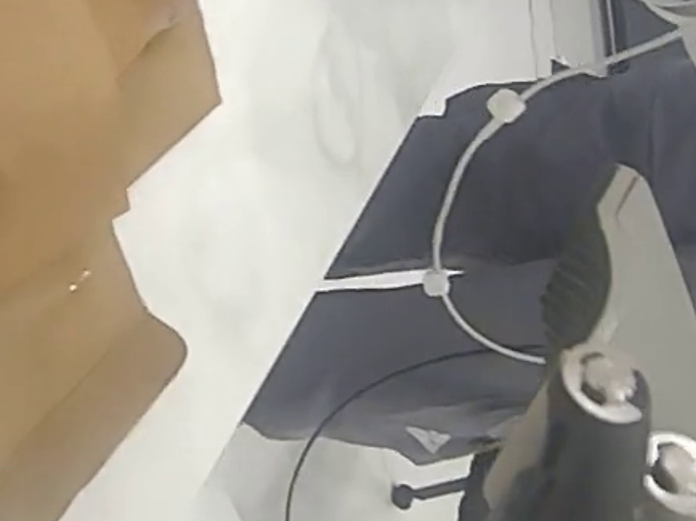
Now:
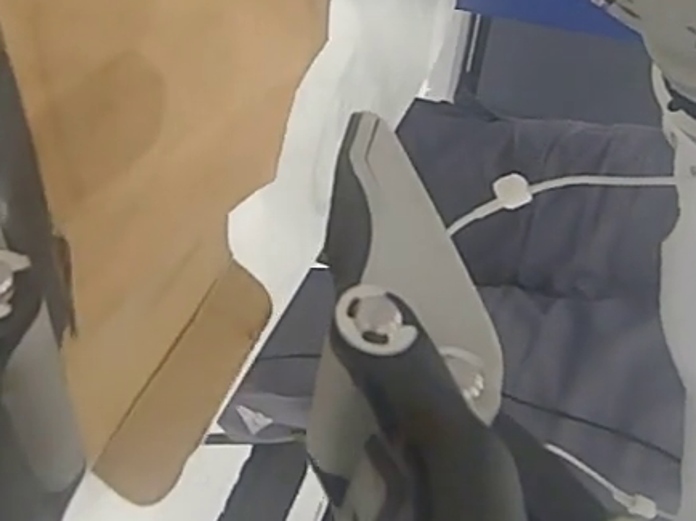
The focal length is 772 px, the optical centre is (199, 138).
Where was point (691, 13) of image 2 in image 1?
out of view
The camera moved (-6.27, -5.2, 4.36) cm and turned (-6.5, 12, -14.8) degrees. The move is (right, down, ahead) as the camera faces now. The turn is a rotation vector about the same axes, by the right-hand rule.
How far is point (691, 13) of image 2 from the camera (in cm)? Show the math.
Same point in image 1: out of view, so can't triangulate
Depth by eye: about 24.1 cm
